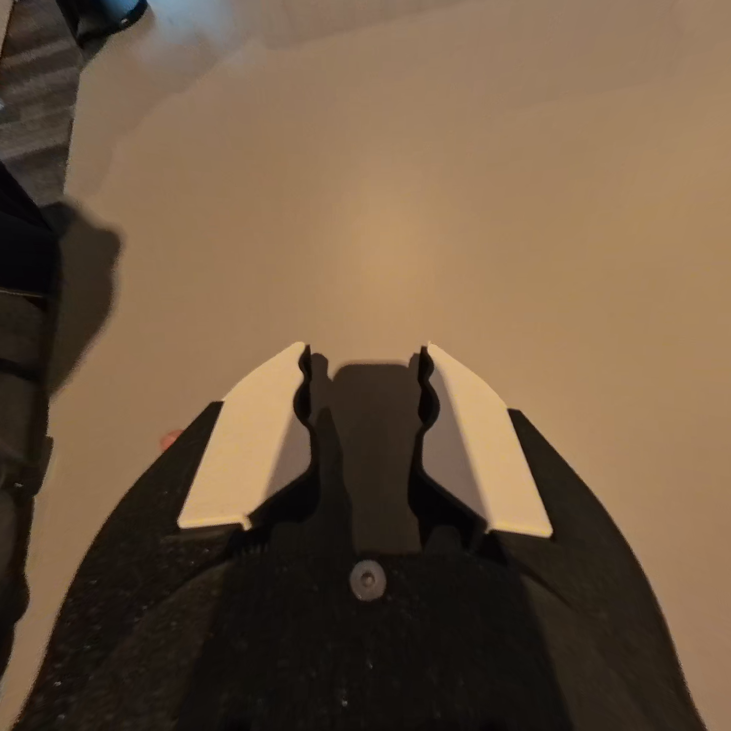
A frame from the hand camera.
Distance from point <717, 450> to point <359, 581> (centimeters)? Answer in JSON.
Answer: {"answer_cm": 18.4}
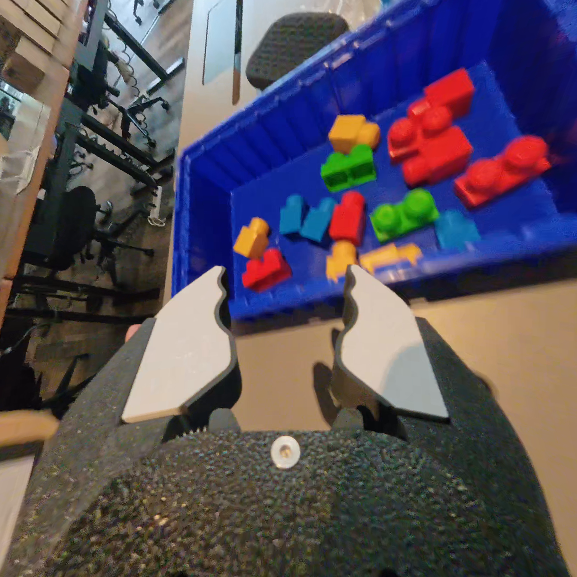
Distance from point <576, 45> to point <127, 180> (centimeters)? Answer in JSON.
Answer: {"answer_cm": 294.0}
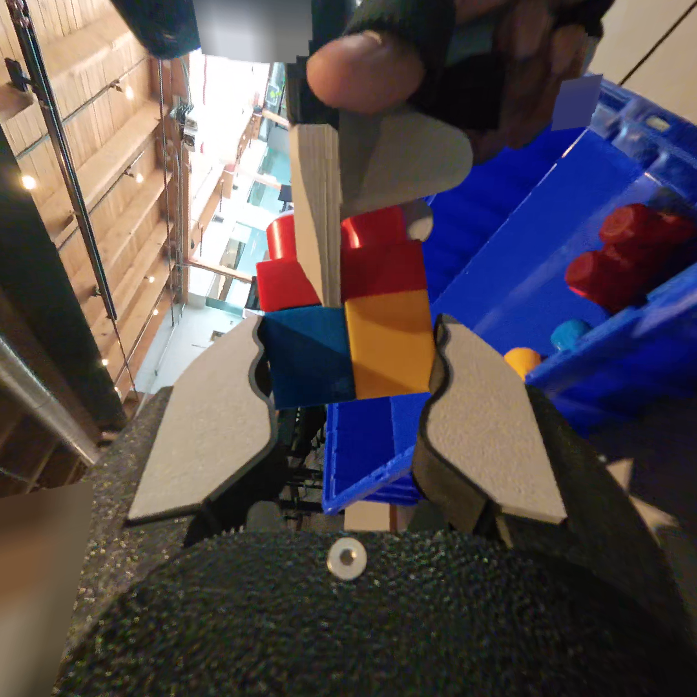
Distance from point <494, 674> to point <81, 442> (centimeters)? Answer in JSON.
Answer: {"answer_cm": 563.0}
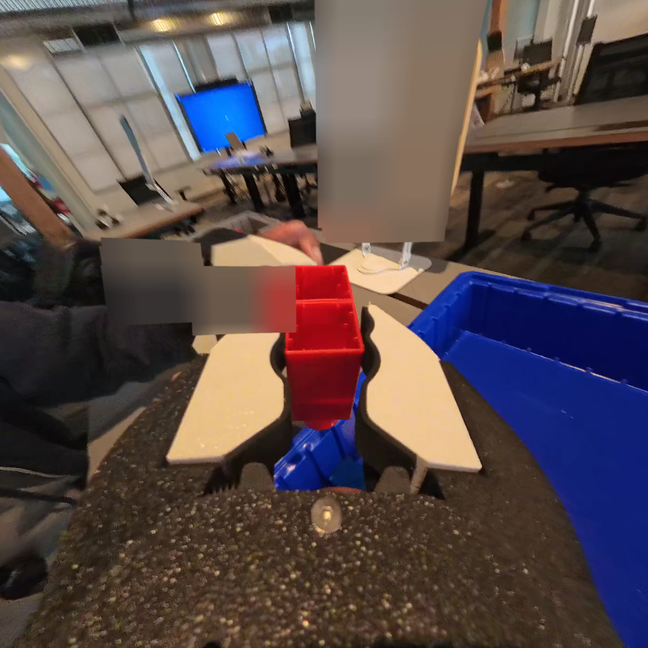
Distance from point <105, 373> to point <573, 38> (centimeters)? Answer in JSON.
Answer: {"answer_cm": 791.8}
